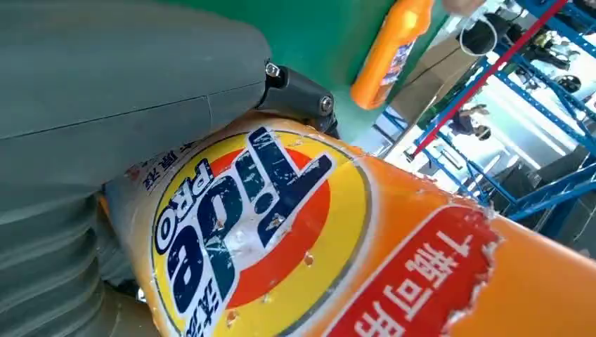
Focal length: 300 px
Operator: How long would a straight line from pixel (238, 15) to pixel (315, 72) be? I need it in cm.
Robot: 22.8 centimeters
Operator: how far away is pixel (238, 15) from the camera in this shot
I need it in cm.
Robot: 32.3 centimeters
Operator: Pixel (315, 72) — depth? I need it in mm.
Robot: 532 millimeters
